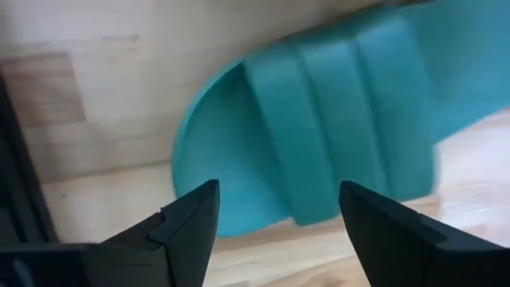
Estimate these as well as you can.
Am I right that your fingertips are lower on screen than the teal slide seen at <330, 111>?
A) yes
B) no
A
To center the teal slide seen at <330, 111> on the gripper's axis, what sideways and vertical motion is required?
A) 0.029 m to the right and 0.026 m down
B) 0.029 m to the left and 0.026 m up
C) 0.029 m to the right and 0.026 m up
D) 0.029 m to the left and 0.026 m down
C
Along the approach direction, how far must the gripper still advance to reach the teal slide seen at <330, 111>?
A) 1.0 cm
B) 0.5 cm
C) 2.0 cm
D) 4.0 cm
D
